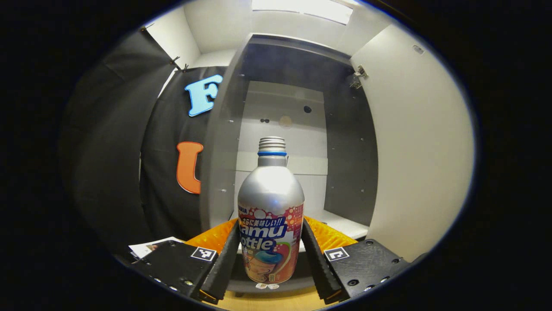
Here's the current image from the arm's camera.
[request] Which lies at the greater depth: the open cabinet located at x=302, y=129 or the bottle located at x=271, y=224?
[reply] open cabinet
